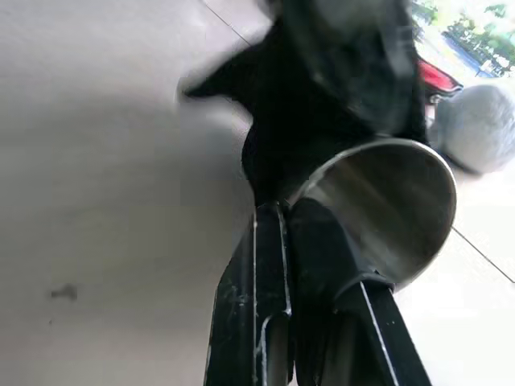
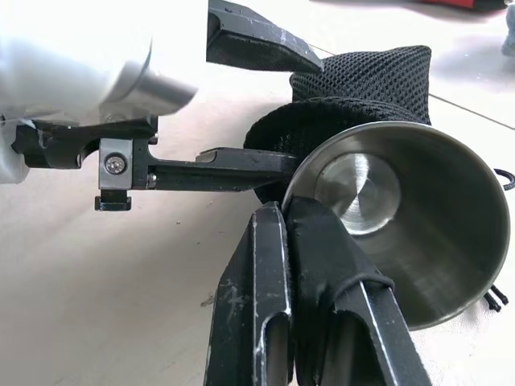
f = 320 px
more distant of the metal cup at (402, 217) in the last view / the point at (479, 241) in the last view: metal cup at (402, 217) in the last view
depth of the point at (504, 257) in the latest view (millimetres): 92
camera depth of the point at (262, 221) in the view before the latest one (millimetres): 73
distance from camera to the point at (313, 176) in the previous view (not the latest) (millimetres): 101
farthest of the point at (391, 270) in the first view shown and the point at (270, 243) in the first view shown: point at (391, 270) in the first view shown
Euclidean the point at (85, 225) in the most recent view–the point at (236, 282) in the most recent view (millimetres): 158
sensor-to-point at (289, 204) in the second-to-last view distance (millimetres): 93
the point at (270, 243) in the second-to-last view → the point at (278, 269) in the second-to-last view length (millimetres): 7
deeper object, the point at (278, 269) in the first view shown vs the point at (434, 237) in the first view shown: point at (434, 237) in the first view shown
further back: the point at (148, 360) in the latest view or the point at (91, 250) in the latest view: point at (91, 250) in the latest view
